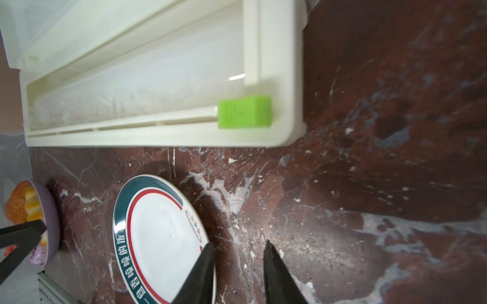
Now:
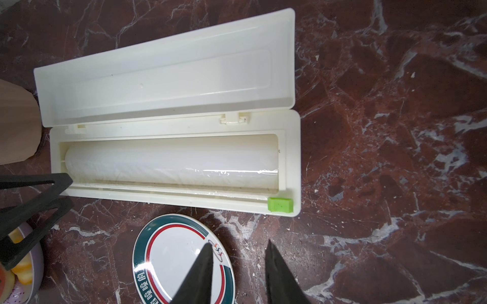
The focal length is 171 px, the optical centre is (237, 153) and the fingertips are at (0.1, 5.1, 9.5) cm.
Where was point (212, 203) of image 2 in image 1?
[158, 135]
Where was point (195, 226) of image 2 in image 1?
[170, 192]
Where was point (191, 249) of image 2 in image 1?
[170, 223]
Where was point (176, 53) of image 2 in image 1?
out of view
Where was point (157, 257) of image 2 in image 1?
[138, 230]
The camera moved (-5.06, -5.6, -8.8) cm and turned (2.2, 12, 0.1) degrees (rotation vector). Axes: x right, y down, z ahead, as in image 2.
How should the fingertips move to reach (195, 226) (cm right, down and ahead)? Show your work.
In image 1: (170, 192)
Lens distortion: small
Without the rotation = (170, 192) rotated by (-2.2, -12, -0.1) degrees = (123, 204)
Parallax in x = 123 - 195 = -72 px
Pixels from centre = 123 - 237 = -114 px
Depth = (focal length * move right - pixels from centre * move ahead) / parallax = (171 * (-5.06) - (-114) * (-8.8)) / (-72) = (-865.26 - 1003.2) / (-72) = -1868.46 / (-72) = 26.0 cm
Right of the camera ~ -6.4 cm
Down from the camera ~ 10.4 cm
From the fingertips = (right, down, depth) - fingertips = (-6.4, 10.4, 26.0) - (0.1, 5.1, 9.5) = (-6.5, 5.3, 16.5) cm
If I closed now, would that point be between the fingertips? no
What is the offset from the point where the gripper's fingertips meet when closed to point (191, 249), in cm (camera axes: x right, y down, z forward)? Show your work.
In image 1: (170, 223)
Lens distortion: small
Without the rotation = (170, 223) rotated by (-2.2, -12, -0.1) degrees = (123, 240)
Parallax in x = 123 - 191 = -68 px
Pixels from centre = 123 - 237 = -114 px
Depth = (focal length * move right - pixels from centre * move ahead) / parallax = (171 * (-5.06) - (-114) * (-8.8)) / (-68) = (-865.26 - 1003.2) / (-68) = -1868.46 / (-68) = 27.5 cm
Right of the camera ~ -7.4 cm
Down from the camera ~ 14.6 cm
From the fingertips = (right, down, depth) - fingertips = (-7.4, 14.6, 27.5) - (0.1, 5.1, 9.5) = (-7.5, 9.5, 18.0) cm
If I closed now, would that point be between the fingertips? no
